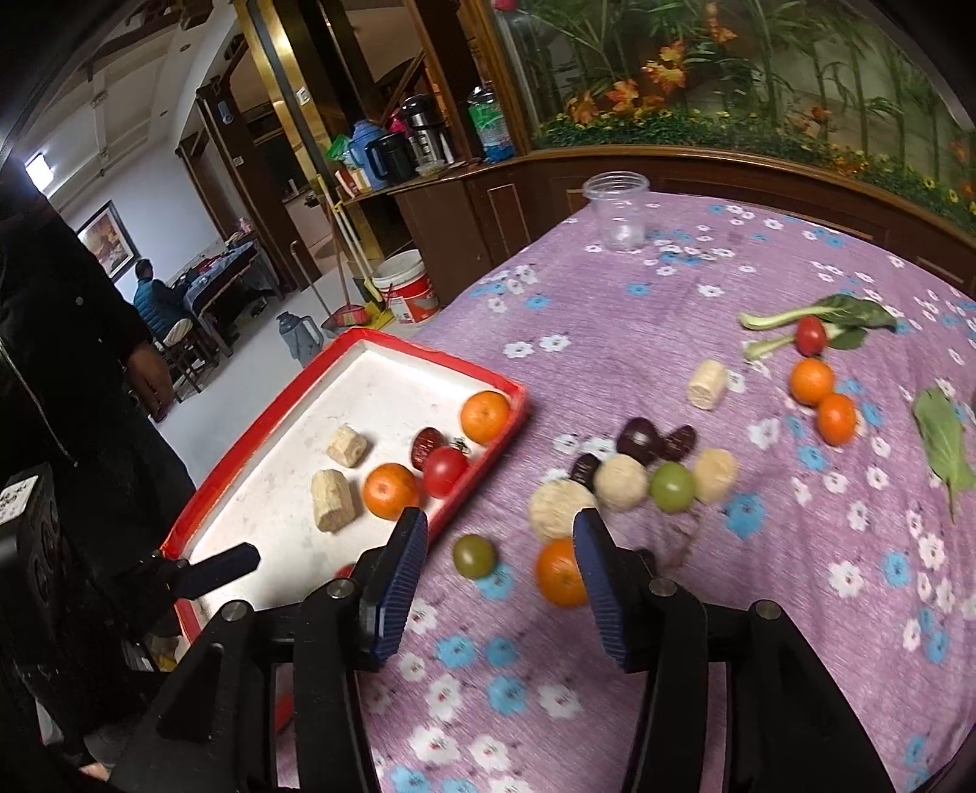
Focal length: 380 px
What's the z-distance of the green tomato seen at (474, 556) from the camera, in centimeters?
19.2 centimeters from the camera.
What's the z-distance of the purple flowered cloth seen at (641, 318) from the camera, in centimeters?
30.5 centimeters from the camera.
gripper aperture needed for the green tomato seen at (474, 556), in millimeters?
About 25 millimeters, judging by the image.
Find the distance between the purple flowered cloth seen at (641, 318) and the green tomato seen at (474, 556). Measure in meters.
About 0.241 meters apart.
